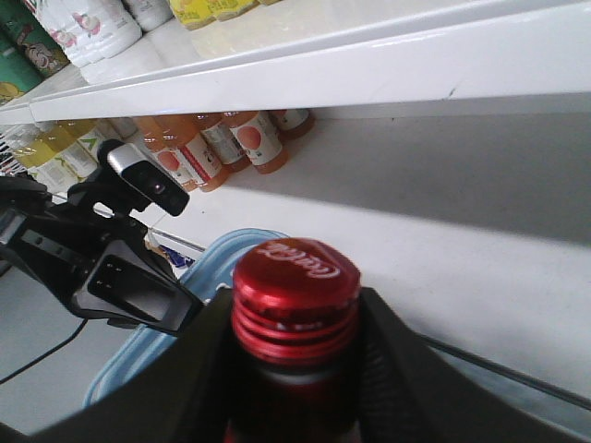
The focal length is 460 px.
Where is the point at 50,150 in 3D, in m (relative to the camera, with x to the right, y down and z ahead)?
(-0.556, -0.127, 1.036)

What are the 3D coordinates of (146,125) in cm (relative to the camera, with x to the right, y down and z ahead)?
(-24.8, -13.4, 75.3)

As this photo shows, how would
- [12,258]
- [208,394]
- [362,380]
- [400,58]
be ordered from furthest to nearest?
[12,258] → [400,58] → [362,380] → [208,394]

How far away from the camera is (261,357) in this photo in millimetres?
90

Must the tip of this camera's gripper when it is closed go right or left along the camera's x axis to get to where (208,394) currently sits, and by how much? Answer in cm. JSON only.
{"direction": "left", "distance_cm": 1.7}

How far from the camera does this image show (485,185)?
0.549 m

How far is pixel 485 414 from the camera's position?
0.215 feet

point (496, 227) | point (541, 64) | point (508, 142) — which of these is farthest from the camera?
point (508, 142)

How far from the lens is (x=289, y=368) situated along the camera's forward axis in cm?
9.0

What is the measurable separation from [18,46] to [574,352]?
100.5 cm

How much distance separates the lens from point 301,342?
89mm

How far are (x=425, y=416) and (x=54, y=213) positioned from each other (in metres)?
0.303

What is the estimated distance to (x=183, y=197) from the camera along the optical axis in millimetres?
366

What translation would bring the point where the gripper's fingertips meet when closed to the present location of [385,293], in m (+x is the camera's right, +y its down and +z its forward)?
(0.094, 0.063, 0.369)

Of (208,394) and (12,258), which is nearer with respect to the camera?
(208,394)

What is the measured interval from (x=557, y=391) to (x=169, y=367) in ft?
1.170

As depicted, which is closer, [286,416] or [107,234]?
[286,416]

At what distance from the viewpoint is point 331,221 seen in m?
0.636

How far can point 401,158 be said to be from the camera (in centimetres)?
67.7

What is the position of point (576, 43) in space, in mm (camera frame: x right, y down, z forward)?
(90, -53, 148)

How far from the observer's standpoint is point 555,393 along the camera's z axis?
34.3cm

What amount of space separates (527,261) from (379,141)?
35.2 cm

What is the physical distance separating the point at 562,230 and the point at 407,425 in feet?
1.448

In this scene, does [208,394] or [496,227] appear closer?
[208,394]

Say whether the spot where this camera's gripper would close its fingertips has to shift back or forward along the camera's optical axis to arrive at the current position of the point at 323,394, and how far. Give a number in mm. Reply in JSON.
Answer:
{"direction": "back", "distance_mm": 28}

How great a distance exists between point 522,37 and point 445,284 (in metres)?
0.341

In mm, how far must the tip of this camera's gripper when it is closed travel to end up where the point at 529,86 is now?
119
